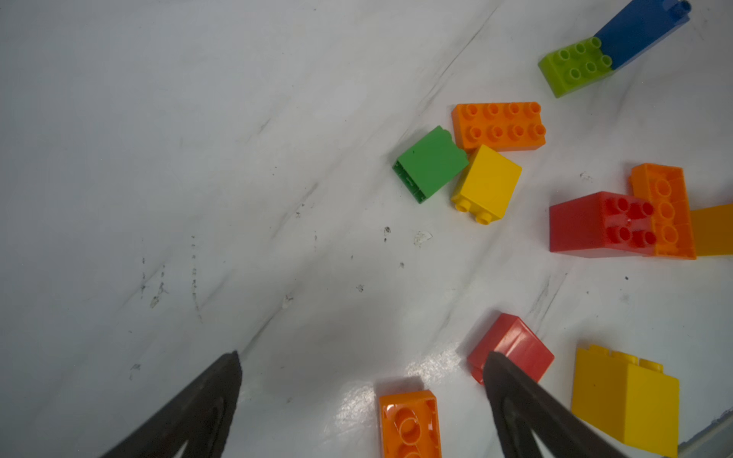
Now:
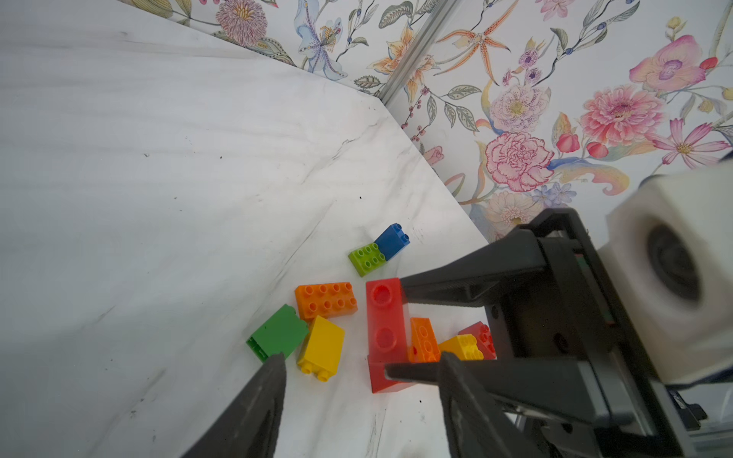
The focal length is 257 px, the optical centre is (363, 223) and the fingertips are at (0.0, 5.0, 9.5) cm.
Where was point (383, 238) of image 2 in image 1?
[617, 26]
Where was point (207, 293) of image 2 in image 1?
[350, 109]
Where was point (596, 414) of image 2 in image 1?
out of view
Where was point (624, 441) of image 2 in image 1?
out of view
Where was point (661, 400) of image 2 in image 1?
out of view
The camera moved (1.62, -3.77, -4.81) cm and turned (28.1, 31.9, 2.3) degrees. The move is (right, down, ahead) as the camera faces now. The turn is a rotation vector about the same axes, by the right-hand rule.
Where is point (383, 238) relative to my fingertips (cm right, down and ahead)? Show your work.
Match in image 1: (617, 26)
Lens distortion: small, but non-square pixels can throw off triangulation
Depth by eye ≈ 34.4 cm
Right of the camera ≈ 2.8 cm
Down from the camera ≈ 1.9 cm
Offset = (right, down, depth) - fingertips = (2.8, 1.9, 34.4) - (0.0, 5.0, 9.5) = (2.8, -3.1, 24.9) cm
Between the fingers? no
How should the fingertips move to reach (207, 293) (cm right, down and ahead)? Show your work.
Match in image 1: (350, 109)
Lens distortion: small, but non-square pixels can throw off triangulation
Depth by eye ≈ 20.9 cm
Right of the camera ≈ -12.7 cm
Down from the camera ≈ 5.4 cm
Offset = (right, down, depth) - fingertips = (-12.7, 5.4, 20.9) - (0.0, 5.0, 9.5) = (-12.7, 0.4, 11.4) cm
Between the fingers? no
